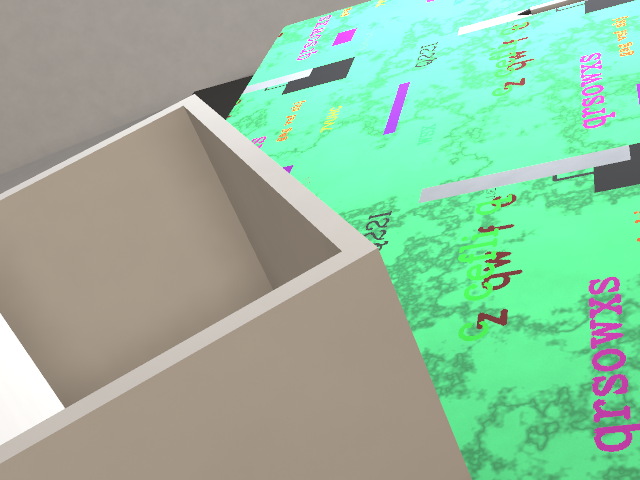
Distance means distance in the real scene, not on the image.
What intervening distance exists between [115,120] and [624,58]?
3.37m

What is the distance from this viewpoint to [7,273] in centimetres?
62.2

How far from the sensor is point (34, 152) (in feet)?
13.13

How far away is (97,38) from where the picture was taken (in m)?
3.79

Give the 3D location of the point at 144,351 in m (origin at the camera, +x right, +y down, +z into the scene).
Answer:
(-0.130, 0.083, 0.682)

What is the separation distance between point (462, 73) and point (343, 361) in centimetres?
60.0

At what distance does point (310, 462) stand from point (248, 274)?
29.7 centimetres

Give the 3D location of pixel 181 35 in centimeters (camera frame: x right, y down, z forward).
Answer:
(-57.6, -85.1, 382.5)

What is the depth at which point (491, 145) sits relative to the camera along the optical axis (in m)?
0.79

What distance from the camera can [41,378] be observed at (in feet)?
2.12

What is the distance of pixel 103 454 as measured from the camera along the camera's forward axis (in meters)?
0.37

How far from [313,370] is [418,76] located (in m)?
0.63

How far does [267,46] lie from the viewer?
3885 mm

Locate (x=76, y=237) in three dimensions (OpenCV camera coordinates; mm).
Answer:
(-167, -2, 631)

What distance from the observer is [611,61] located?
2.740 feet

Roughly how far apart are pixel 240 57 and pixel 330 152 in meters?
3.10

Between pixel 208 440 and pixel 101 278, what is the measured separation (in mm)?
292

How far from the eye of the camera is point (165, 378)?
0.36m
